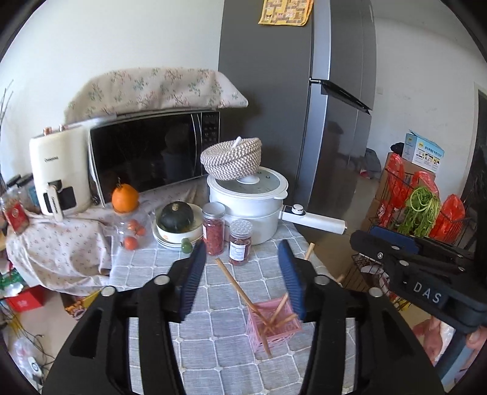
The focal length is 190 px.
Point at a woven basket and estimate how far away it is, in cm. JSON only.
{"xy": [233, 159], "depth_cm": 47.4}
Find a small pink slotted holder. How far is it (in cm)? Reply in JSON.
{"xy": [274, 325], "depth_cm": 28.7}
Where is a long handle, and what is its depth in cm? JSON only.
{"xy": [320, 222], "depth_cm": 52.4}
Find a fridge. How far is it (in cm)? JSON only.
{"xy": [289, 91], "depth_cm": 59.1}
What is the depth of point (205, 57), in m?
0.763
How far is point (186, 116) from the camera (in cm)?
55.7
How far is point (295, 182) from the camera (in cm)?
70.7
